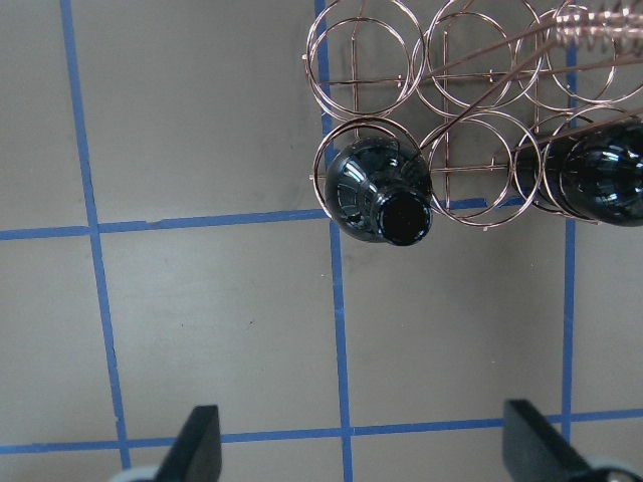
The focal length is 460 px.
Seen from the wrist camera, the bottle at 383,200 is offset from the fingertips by 16 millimeters right.
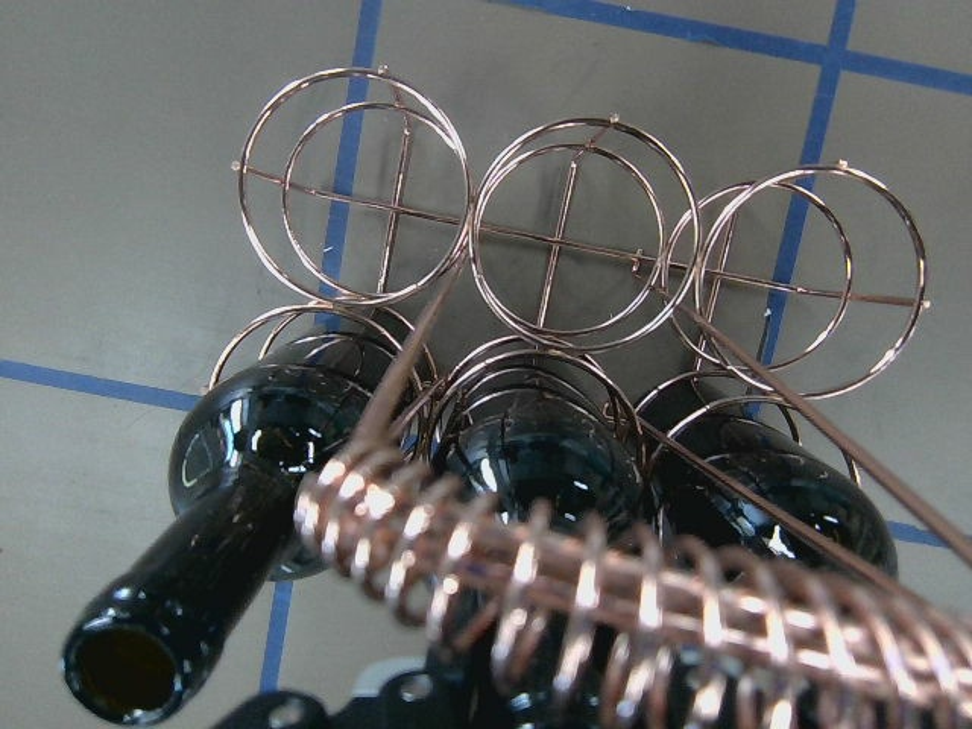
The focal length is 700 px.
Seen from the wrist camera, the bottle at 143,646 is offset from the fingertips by 78 millimeters left.
